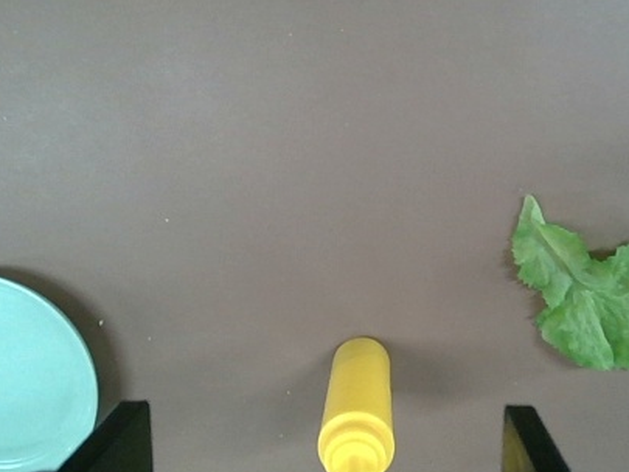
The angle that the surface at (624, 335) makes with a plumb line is 74 degrees.
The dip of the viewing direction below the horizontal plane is 77 degrees.
